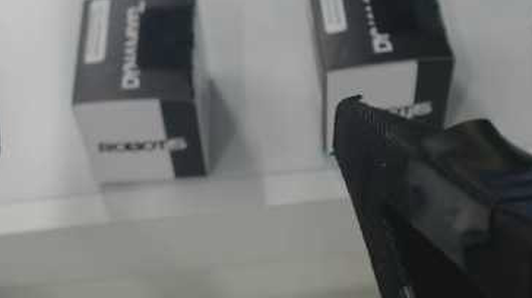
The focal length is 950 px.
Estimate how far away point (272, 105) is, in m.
0.410
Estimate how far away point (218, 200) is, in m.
0.384
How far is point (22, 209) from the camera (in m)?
0.394
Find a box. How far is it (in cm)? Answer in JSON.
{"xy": [380, 40], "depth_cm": 35.5}
